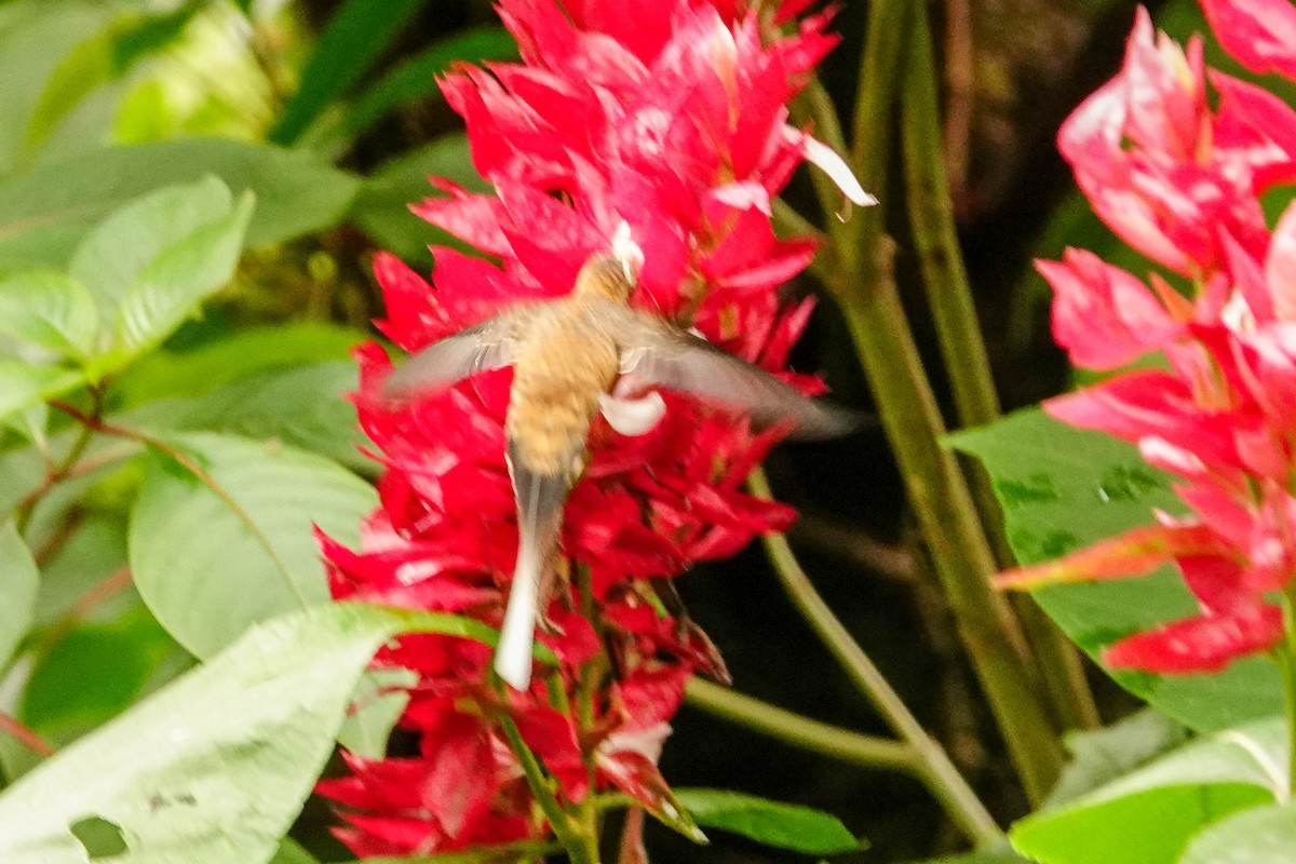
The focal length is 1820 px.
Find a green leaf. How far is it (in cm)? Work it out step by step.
Location: (1083, 512)
Edge pixels: (1006, 419), (1233, 725)
Apparent size = sqrt((1233 - 1006)^2 + (725 - 419)^2) = 381 px
True size ≈ 9.5 cm
Distance = focal length * true size / apparent size = 1820 * 9.5 / 381 = 45.4 cm
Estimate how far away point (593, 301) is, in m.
0.400
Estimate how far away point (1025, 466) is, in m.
0.462
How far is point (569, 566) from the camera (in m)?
0.408
